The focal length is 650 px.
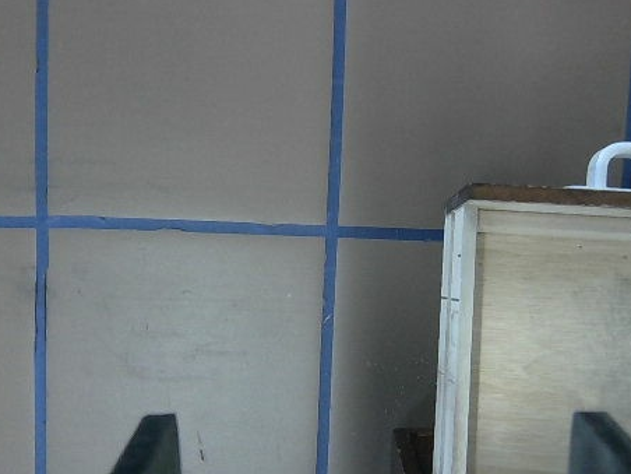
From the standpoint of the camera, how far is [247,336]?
0.535 m

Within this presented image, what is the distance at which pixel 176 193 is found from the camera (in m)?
0.538

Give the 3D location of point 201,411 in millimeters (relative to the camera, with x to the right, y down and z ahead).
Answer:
(-95, 146, 535)

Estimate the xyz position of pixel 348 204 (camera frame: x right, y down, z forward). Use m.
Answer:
(0.027, -0.026, 0.536)

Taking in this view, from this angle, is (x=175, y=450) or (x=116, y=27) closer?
(x=175, y=450)

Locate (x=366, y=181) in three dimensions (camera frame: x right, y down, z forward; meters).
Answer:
(0.042, -0.046, 0.536)

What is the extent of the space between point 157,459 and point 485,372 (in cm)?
31.3

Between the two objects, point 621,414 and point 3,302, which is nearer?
point 621,414

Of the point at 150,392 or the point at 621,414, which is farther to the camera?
the point at 150,392

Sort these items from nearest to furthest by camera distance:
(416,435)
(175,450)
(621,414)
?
(175,450) < (621,414) < (416,435)

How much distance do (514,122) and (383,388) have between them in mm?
244

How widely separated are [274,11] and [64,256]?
26.5 centimetres

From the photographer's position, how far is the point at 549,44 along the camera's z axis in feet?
1.761

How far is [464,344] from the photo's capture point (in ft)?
1.271

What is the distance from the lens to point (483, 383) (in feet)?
1.301

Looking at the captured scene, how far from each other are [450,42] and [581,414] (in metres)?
0.439

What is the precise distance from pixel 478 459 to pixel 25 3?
19.45 inches

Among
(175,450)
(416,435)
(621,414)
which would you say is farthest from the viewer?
(416,435)

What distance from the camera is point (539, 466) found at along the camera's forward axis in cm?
40.6

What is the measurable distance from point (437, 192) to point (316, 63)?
0.476 ft

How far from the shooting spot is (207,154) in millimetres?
538

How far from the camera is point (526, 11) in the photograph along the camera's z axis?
537mm

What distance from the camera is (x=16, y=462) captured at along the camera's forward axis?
1.762 ft
